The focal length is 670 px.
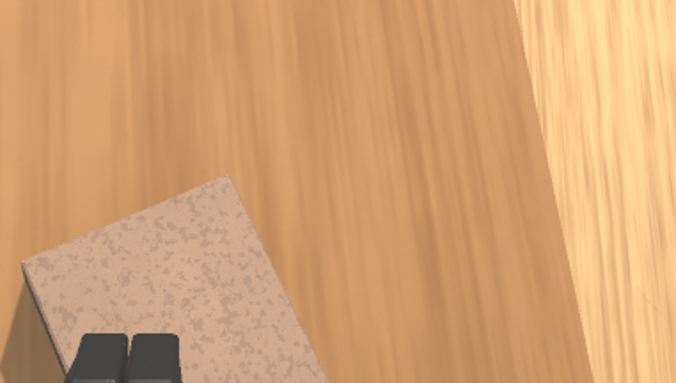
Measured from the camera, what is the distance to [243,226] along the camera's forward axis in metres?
0.19

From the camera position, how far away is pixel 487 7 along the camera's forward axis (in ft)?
1.01

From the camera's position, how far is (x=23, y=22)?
0.22 m

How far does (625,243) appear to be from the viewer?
1.004 ft

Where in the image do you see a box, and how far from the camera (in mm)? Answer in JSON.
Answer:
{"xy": [226, 357], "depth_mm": 182}

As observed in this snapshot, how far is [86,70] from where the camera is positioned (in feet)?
0.74

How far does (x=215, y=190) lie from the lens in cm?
19.2

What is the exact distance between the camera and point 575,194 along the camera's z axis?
0.30m

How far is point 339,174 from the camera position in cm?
25.9
